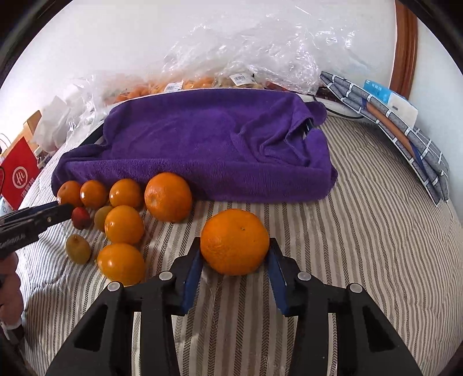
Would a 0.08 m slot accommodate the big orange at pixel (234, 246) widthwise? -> Yes.
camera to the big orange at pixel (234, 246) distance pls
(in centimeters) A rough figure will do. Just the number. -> 10
